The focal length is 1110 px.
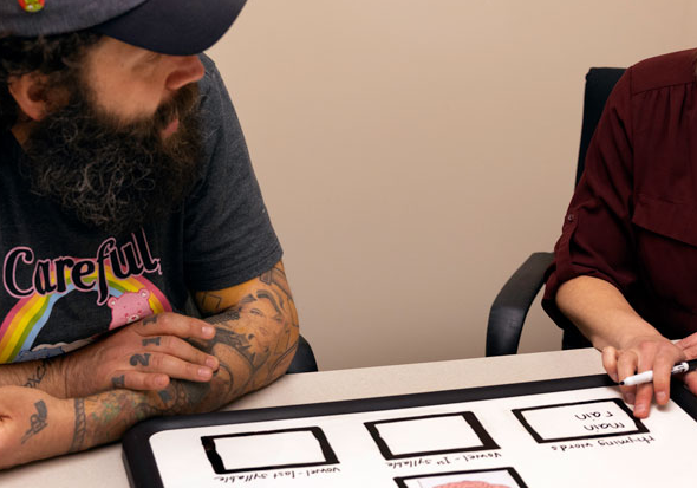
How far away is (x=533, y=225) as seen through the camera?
3165mm

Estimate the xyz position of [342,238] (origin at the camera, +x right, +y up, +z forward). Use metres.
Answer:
(-0.02, 0.02, 3.03)

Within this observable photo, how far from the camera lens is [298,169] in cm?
293

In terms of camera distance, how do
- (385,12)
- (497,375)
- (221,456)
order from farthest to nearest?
(385,12) > (497,375) > (221,456)

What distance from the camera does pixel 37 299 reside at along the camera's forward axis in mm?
1536

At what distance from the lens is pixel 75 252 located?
1554 millimetres

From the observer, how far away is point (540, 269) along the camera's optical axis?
2121 millimetres

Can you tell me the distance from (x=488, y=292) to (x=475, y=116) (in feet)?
1.72

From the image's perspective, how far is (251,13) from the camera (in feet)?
9.07

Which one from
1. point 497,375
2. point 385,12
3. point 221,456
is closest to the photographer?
point 221,456

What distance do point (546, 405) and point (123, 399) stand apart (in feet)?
1.85

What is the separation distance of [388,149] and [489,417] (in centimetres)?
159

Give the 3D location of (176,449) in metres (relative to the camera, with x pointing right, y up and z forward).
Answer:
(-0.21, -0.25, 1.38)

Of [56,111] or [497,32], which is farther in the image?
[497,32]

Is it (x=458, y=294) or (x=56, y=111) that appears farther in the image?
(x=458, y=294)

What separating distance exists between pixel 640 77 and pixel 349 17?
990 millimetres

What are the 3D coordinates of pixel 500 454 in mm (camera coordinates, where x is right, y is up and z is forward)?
(189, -261, 1382)

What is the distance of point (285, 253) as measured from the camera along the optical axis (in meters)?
3.03

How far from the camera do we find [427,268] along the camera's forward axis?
10.3 ft

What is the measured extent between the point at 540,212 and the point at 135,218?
5.99ft

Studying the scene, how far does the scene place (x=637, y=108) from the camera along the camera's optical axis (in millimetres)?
2028

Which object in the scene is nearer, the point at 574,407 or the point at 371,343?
the point at 574,407

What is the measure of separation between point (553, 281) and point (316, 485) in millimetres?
836
